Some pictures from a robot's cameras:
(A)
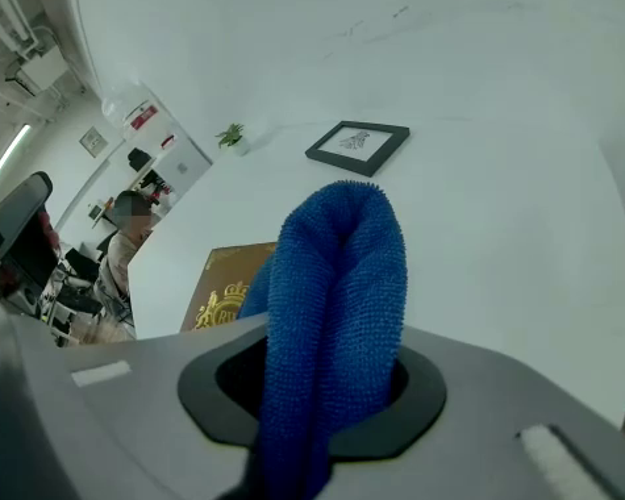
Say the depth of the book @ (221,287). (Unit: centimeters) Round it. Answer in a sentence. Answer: The camera is 20 centimeters from the book @ (221,287).
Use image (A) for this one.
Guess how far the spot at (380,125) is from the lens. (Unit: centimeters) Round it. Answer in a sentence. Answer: The spot at (380,125) sits about 28 centimeters away.
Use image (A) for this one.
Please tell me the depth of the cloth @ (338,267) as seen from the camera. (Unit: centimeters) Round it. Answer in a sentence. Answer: I'd estimate 8 centimeters.
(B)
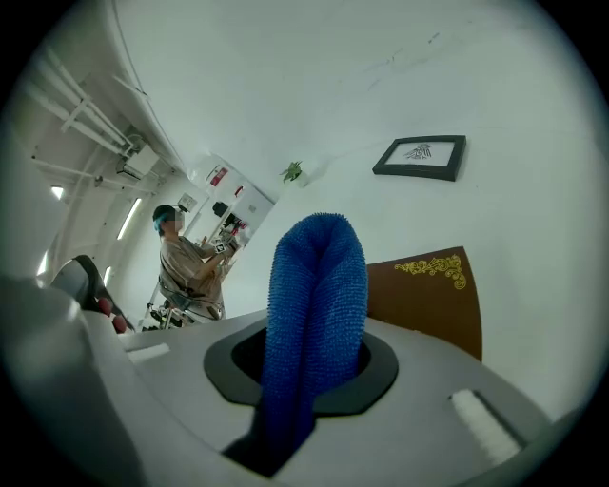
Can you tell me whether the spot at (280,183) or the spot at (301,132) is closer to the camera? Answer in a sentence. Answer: The closer one is the spot at (301,132).
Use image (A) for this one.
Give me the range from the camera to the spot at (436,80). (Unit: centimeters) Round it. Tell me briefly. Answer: 20 centimeters from the camera.
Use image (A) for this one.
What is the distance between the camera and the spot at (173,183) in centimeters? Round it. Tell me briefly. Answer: Depth: 103 centimeters.
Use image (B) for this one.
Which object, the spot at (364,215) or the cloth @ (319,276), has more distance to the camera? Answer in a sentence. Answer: The spot at (364,215) is the more distant one.
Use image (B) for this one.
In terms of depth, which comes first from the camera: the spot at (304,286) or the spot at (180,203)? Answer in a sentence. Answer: I'd say the spot at (304,286).
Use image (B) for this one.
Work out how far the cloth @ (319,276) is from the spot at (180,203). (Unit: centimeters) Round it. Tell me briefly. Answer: Somewhere around 536 centimeters.
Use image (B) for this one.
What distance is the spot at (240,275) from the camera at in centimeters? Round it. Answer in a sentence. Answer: It's roughly 43 centimeters from the lens.
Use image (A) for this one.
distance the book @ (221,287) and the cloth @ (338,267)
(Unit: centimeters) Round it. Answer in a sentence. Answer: I get 17 centimeters.
